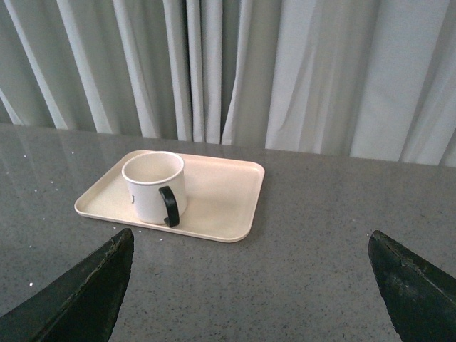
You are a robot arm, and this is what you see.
**Question:** The mug: how wide? In centimetres, please. Leave out the unit.
**Answer:** 8.2

**Question:** What is the longest measurement of the mug? In centimetres, please. Leave out the unit.
**Answer:** 11.9

**Question:** I'd like to know the distance between the handle located at (167, 194) and the mug located at (152, 174). In centimetres, please. Leave out the unit.
**Answer:** 9.9

**Question:** What's the camera depth reading for the handle? In centimetres, please. Leave out the unit.
**Answer:** 39.8

